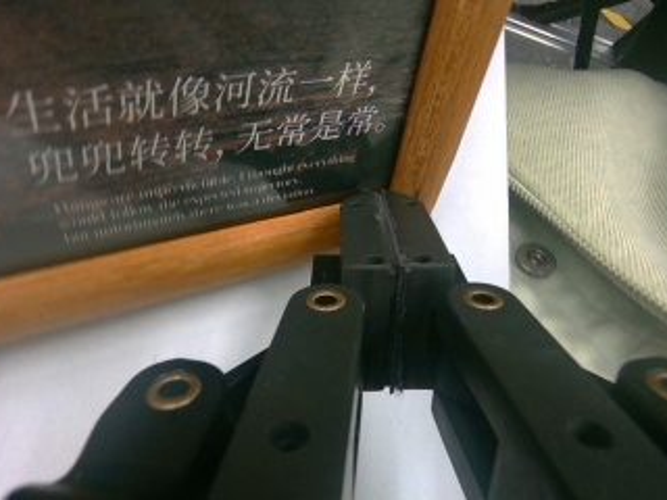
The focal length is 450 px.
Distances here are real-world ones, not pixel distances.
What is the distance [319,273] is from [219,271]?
0.067 ft

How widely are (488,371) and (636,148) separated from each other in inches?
7.92

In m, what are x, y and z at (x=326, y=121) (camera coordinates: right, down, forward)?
(-0.001, -0.025, 0.087)

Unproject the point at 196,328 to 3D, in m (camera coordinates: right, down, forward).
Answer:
(-0.030, 0.017, 0.099)

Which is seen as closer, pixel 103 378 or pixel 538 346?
pixel 538 346

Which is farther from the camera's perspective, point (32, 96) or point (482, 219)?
point (482, 219)

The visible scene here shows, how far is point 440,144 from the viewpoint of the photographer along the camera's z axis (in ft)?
0.320

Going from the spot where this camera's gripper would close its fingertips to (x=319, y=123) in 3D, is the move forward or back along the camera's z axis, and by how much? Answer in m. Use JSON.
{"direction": "back", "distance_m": 0.021}

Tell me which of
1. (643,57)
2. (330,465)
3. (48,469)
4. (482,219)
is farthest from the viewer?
(643,57)

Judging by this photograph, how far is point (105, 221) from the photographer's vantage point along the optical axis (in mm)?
81

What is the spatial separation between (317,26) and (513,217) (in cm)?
14.5

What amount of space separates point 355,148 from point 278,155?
0.017 m

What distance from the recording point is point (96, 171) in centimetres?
7.4

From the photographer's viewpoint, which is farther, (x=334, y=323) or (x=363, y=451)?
(x=363, y=451)

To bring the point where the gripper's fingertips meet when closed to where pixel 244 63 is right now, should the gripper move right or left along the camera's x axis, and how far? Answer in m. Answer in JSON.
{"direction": "left", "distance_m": 0.024}

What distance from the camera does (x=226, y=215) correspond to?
91 mm

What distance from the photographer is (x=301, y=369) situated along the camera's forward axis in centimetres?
6.1

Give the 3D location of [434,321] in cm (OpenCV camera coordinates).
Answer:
(1.9, 1.3, 8.2)

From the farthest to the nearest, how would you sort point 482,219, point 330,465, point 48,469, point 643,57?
point 643,57, point 482,219, point 48,469, point 330,465

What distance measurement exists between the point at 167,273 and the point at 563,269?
15.8 centimetres

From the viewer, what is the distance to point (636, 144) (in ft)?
0.686

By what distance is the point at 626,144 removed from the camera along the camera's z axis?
0.205 metres

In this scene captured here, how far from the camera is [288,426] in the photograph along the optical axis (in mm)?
53

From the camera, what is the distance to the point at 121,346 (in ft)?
0.317

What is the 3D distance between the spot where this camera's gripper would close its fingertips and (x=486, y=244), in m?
0.045

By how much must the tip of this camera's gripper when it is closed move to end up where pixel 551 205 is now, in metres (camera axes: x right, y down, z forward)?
(0.077, -0.013, 0.066)

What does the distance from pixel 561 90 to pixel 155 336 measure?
0.686 feet
